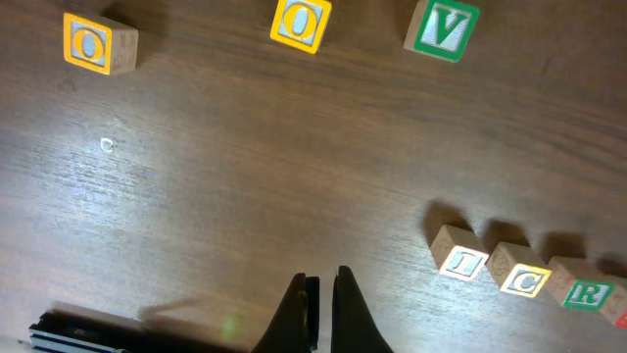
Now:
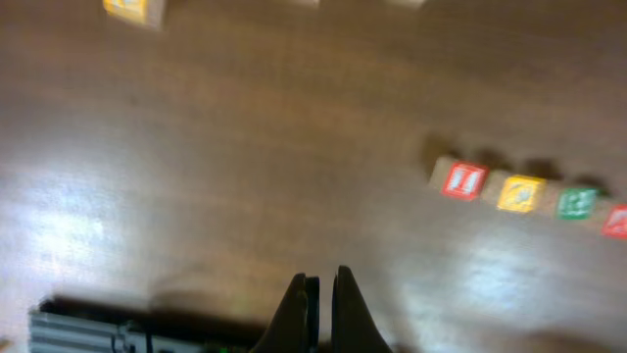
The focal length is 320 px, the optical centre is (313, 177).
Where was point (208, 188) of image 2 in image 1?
[194, 234]
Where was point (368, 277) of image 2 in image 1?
hidden
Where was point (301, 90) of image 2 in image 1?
[294, 147]
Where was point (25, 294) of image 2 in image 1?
[26, 307]
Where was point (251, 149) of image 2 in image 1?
[238, 201]
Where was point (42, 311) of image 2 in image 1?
[43, 324]
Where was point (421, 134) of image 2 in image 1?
[426, 201]
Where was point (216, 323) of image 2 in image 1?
[205, 346]
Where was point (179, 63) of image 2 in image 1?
[159, 109]
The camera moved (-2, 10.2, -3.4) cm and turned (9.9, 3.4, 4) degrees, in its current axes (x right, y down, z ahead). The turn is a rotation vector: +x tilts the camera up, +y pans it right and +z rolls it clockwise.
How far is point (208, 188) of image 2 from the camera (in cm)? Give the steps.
Match in image 1: (194, 234)
Lens distortion: small
Corrected for the turn = (194, 234) rotated by (-9.9, -3.4, -4) degrees = (172, 305)
Disparity in y = 305 − 188 = 117 px
Pixels from centre = 305 − 177 = 128 px
Depth = (focal length × move down − pixels from centre × move ahead) / disparity = (320 × 10.2 − 128 × (-3.4)) / 117 = (3264 − (-435.2)) / 117 = 3699.2 / 117 = 31.6 cm
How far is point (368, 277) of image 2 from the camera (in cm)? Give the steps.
Match in image 1: hidden, so can't triangulate
Depth ≈ 34.1 cm
